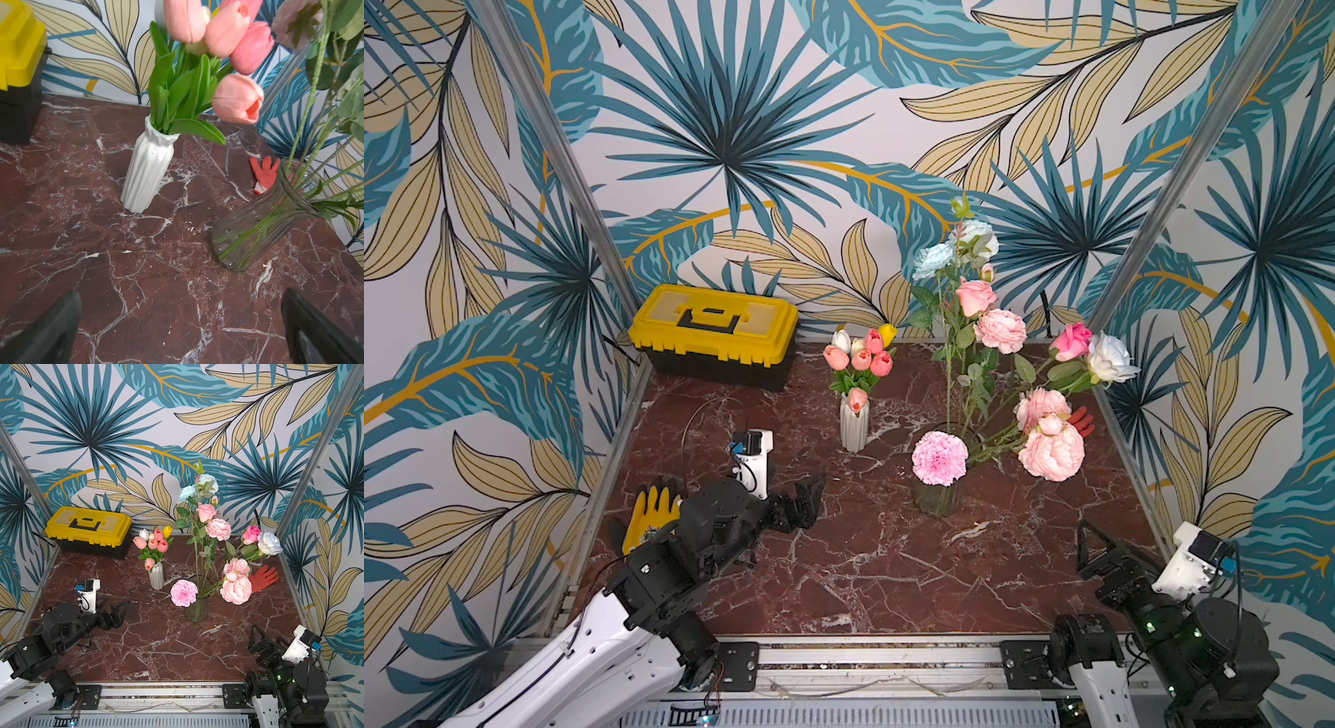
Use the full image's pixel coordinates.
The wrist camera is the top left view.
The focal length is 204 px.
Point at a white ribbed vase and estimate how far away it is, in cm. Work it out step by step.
Pixel: (146, 175)
Edges: (130, 159), (165, 173)
Apparent size = sqrt((165 - 130)**2 + (173 - 159)**2) = 38 px
Real size ~ 5.7 cm
Depth = focal length * real size / apparent size = 204 * 5.7 / 38 = 30.6 cm
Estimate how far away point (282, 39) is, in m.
0.33
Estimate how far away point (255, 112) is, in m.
0.16
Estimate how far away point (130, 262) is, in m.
0.34
